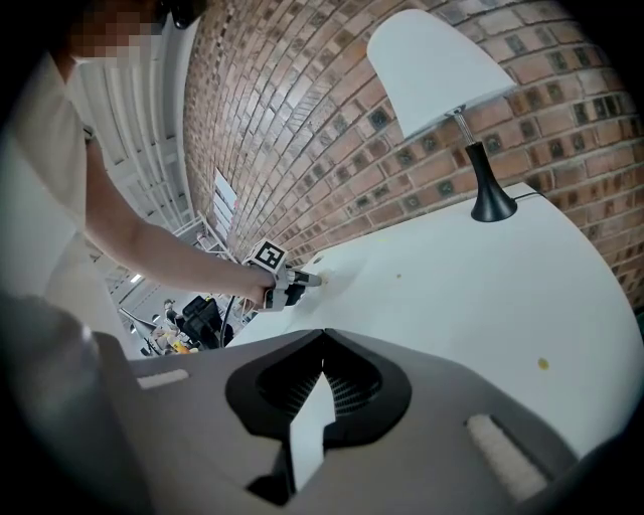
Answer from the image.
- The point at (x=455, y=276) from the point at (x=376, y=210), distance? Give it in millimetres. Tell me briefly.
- Looks like 345 millimetres.
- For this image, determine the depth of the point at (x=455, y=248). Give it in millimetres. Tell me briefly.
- I'd estimate 209 millimetres.
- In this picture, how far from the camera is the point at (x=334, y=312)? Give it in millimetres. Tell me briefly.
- Close to 286 millimetres.
